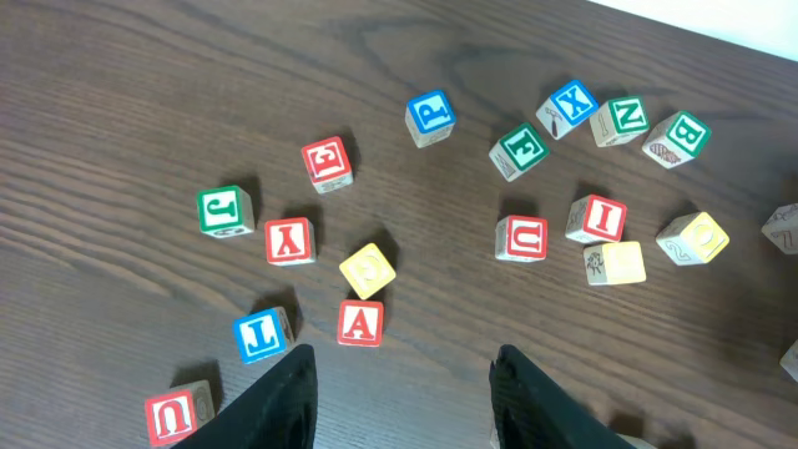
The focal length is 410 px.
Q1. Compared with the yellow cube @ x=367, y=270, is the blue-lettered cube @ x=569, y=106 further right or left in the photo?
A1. right

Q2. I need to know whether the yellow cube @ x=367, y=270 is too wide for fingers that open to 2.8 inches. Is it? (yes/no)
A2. No.

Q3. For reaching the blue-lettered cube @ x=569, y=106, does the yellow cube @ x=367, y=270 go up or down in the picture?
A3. up

